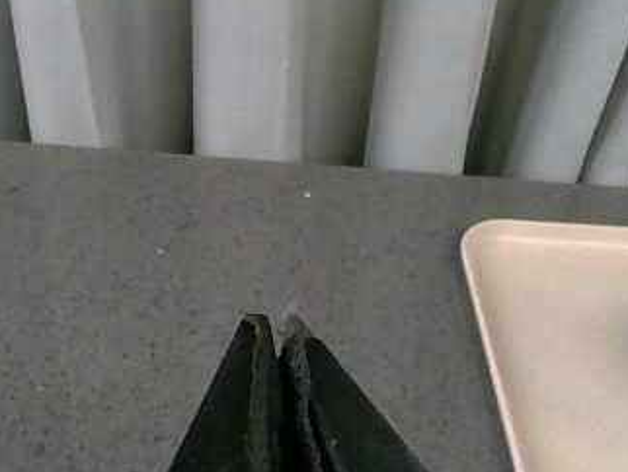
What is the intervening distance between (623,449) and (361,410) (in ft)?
1.200

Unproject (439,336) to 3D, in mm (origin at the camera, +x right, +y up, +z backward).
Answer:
(69, -56, -458)

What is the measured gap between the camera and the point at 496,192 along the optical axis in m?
0.585

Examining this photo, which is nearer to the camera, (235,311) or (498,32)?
(235,311)

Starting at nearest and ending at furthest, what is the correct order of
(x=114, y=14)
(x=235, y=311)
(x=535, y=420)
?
(x=535, y=420) < (x=235, y=311) < (x=114, y=14)

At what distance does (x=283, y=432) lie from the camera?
0.085 metres

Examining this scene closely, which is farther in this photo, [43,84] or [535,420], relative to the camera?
[43,84]

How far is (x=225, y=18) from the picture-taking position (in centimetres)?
50.9

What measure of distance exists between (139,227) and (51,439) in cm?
17.6

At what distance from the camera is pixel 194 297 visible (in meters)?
0.460

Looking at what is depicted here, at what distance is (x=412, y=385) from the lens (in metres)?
0.425

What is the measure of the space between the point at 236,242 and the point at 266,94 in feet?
0.375

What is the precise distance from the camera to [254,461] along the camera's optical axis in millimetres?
73

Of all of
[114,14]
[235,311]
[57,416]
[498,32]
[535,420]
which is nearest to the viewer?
[57,416]

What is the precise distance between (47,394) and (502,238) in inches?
12.01

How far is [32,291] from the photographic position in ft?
1.474

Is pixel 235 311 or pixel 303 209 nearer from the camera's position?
pixel 235 311

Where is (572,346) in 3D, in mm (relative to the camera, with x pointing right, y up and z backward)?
(141, -60, -462)

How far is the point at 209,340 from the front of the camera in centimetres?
43.4

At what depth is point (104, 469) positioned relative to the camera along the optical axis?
36.0cm

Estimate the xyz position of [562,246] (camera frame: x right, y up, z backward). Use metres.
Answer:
(0.159, -0.006, -0.535)

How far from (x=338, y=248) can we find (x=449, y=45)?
151 millimetres

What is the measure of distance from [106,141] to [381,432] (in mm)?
534
